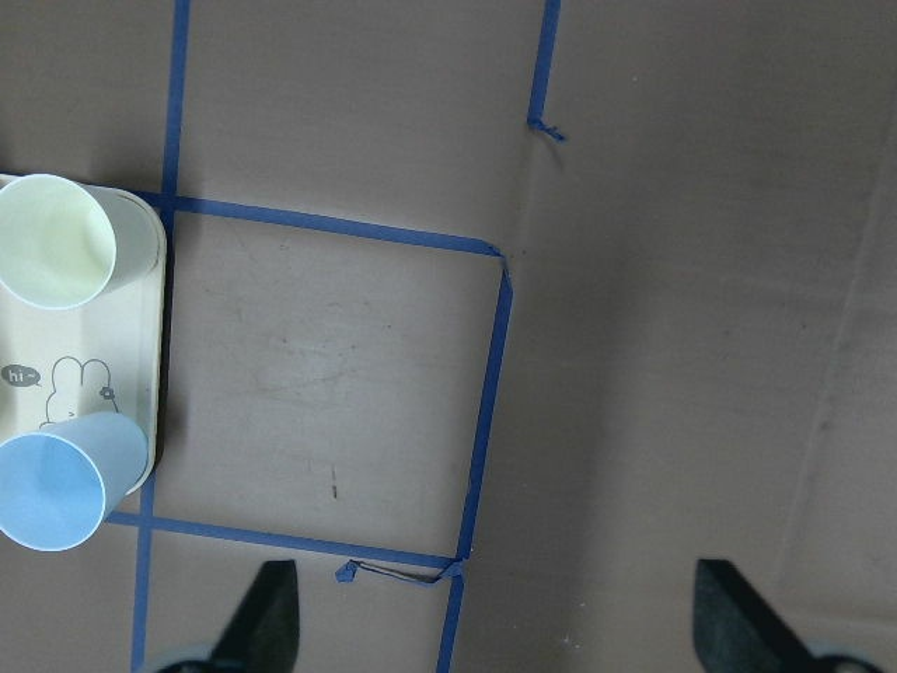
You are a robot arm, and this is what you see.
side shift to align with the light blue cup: Left by 287 millimetres
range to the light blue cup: 458 millimetres
